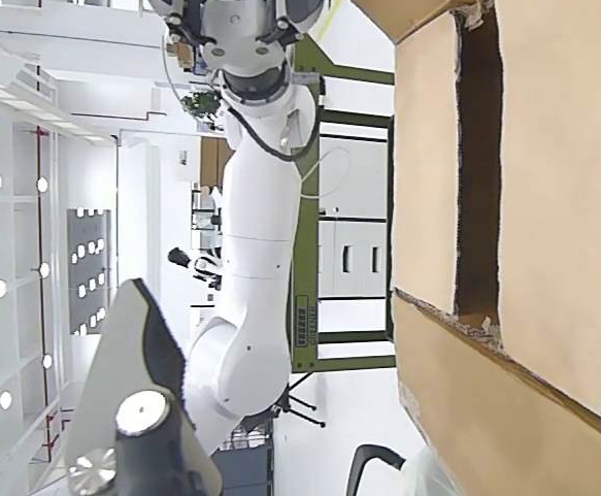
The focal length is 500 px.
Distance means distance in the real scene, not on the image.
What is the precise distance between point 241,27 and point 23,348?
8.047 meters

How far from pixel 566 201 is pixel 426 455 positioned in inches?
25.55

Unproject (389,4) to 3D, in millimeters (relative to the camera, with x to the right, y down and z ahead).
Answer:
(68, -196, 390)

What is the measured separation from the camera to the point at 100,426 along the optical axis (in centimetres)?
9.1

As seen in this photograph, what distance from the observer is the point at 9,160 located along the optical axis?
724.4 centimetres

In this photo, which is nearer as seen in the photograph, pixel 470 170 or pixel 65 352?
pixel 470 170

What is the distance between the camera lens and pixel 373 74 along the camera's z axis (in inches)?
40.12

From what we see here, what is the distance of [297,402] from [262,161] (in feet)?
14.065

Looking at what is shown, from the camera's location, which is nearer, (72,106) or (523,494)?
(523,494)

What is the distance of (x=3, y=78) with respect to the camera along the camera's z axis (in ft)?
19.729

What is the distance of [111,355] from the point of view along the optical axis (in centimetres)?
10.2

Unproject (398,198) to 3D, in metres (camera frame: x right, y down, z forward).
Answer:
(0.089, -0.046, 0.461)

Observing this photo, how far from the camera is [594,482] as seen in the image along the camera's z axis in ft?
0.627

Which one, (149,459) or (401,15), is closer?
(149,459)

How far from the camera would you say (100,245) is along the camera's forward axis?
24.453 ft

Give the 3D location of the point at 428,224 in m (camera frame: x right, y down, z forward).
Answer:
(0.102, -0.019, 0.396)

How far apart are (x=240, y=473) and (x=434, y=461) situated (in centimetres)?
528.7

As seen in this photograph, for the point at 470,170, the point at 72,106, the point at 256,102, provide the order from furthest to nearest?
the point at 72,106 > the point at 256,102 > the point at 470,170

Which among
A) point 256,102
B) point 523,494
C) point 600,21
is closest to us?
point 600,21

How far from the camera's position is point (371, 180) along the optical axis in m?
2.080

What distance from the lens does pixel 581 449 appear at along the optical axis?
199 mm

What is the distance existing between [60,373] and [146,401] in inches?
331.87

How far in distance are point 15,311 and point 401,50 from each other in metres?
7.900
